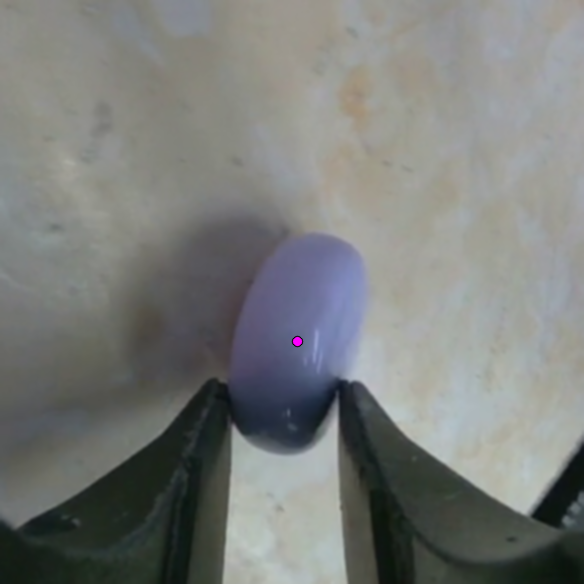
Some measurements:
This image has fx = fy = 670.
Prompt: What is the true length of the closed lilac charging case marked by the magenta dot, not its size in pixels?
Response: Approx. 4.8 cm.

